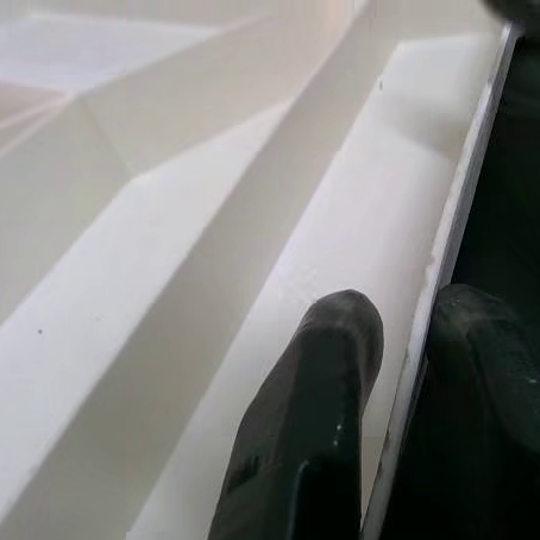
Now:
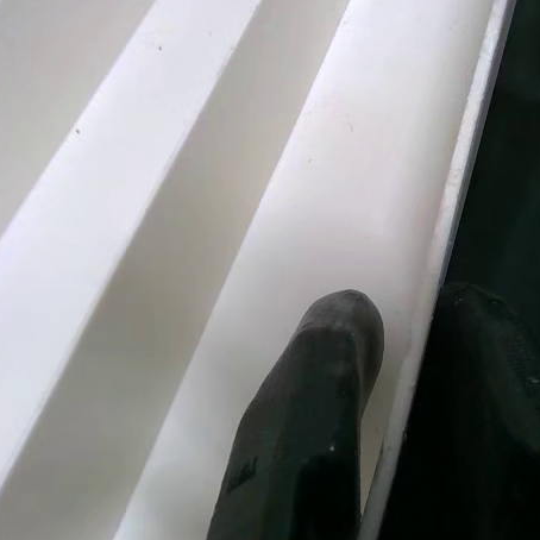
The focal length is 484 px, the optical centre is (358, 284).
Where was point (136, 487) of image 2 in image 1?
out of view
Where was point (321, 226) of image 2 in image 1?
hidden
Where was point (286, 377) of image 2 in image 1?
on the gripper
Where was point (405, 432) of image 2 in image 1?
on the gripper
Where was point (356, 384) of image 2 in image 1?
on the gripper
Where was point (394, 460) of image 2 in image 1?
on the gripper
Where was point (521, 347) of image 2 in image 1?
on the gripper
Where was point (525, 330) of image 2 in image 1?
on the gripper
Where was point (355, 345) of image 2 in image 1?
on the gripper
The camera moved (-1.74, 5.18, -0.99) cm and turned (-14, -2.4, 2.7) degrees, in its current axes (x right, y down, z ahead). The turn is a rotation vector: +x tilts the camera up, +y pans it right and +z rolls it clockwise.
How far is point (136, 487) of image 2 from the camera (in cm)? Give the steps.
Match in image 1: out of view, so can't triangulate
Estimated depth: about 12.1 cm
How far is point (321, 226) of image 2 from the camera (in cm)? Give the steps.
Match in image 1: hidden, so can't triangulate
Estimated depth: about 14.7 cm
